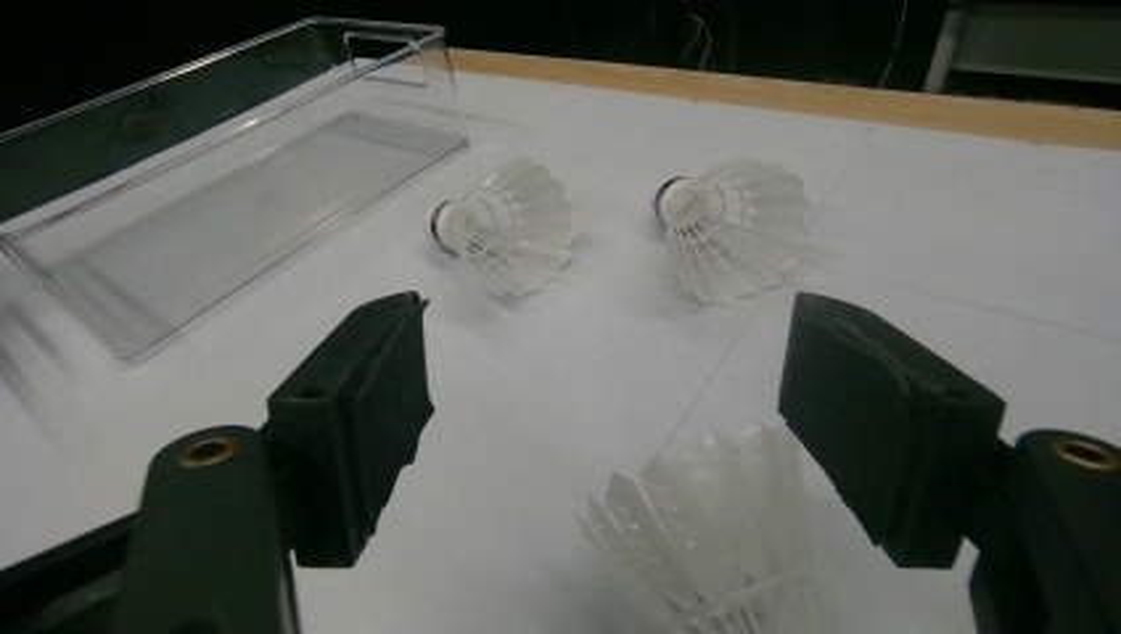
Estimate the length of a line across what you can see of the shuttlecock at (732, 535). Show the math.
True span ≈ 4.7 cm
Edges: (605, 552), (804, 527)
Span in pixels = √((804 - 605)² + (552 - 527)²) = 201 px
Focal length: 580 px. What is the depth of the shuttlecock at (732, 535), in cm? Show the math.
Depth = focal length × true span / span in pixels = 580 × 4.7 / 201 = 13.6 cm
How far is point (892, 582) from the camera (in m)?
0.158
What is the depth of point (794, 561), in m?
0.129
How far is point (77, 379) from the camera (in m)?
0.277
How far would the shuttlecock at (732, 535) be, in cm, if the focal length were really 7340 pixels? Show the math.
Depth = focal length × true span / span in pixels = 7340 × 4.7 / 201 = 171.6 cm
